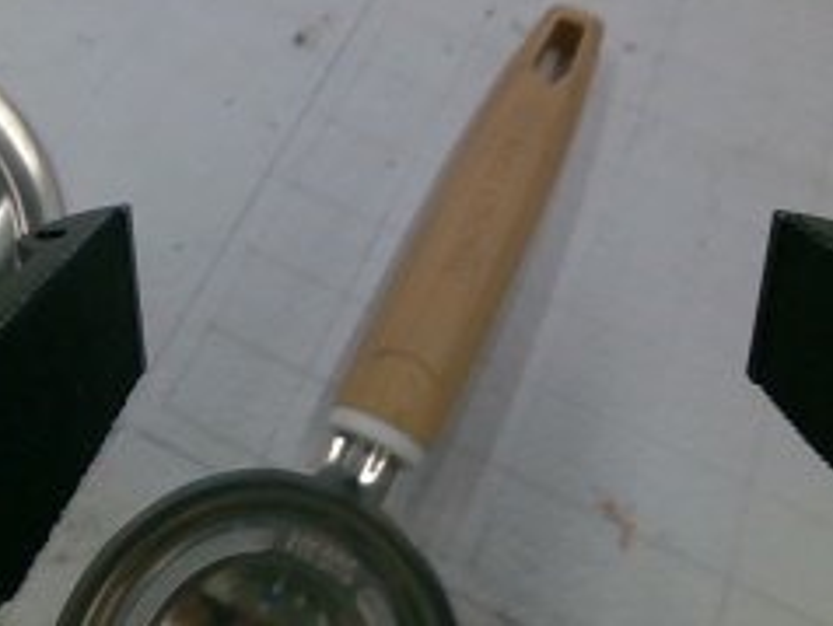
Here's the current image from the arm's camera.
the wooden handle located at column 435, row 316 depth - 15.1 cm
